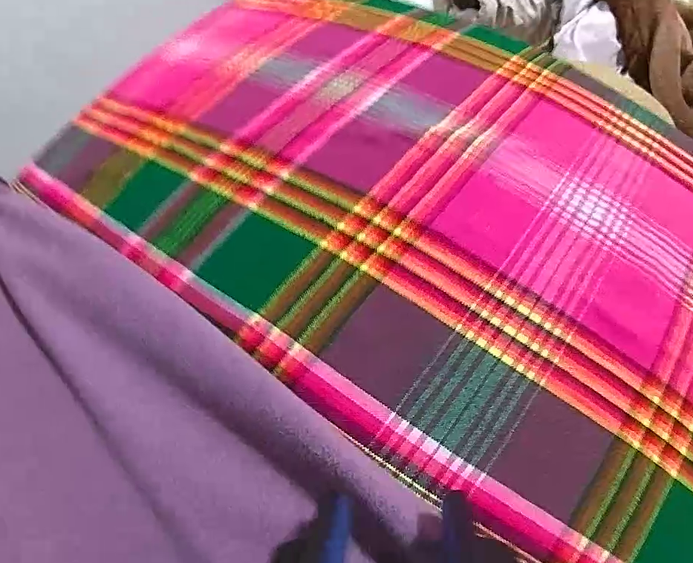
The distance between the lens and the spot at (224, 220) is 7.2 in.
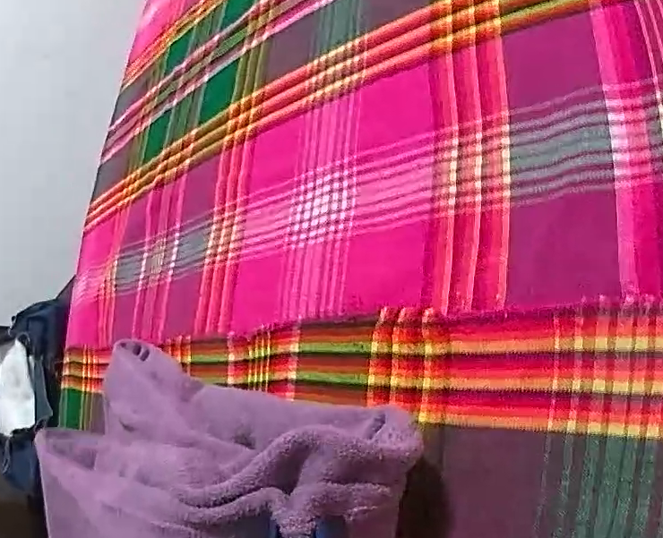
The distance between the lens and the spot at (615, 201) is 5.0 in.
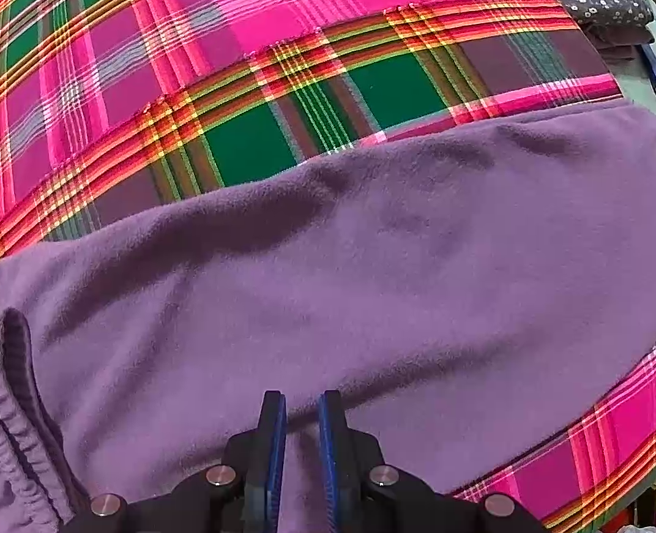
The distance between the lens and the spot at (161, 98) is 6.5 in.
